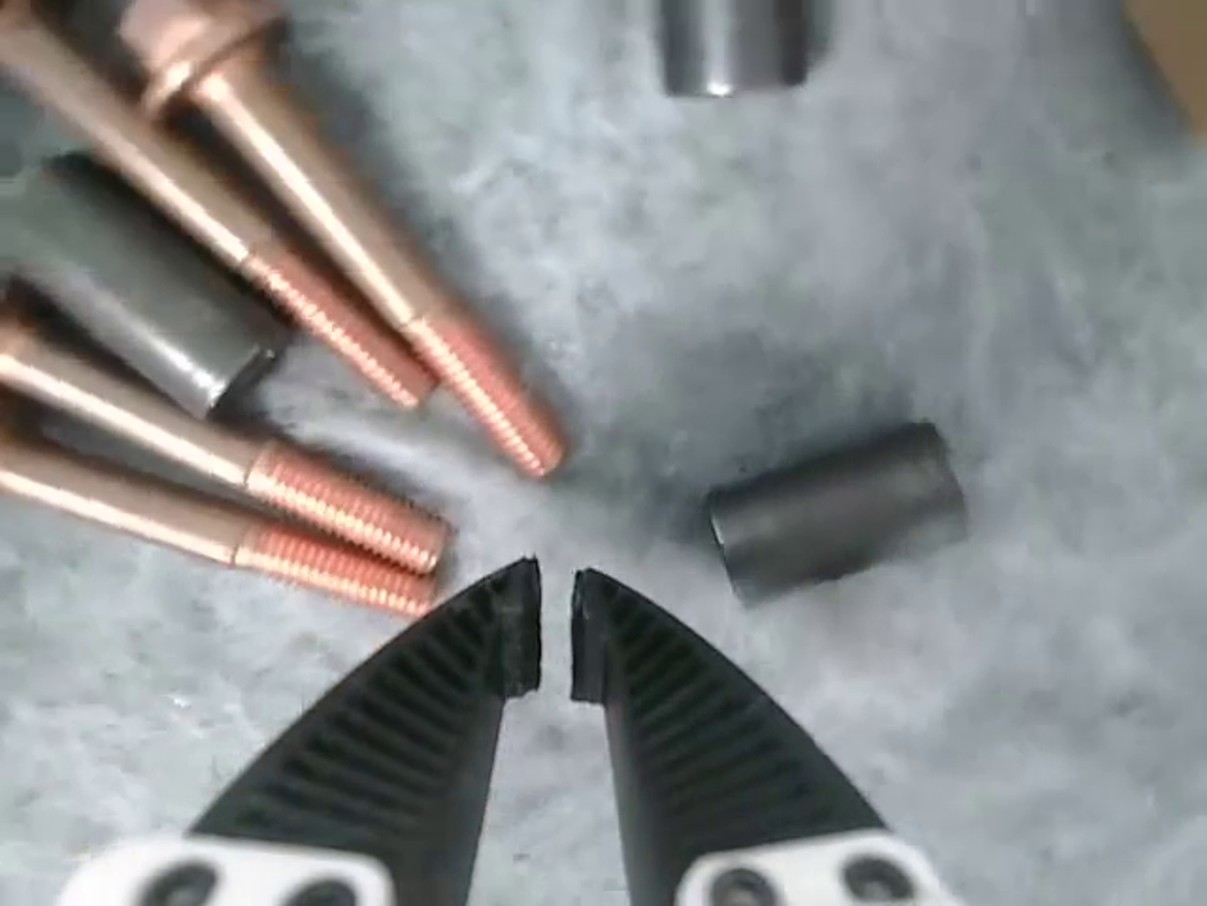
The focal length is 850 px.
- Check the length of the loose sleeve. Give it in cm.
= 3.5
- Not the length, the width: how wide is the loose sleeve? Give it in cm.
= 1.9
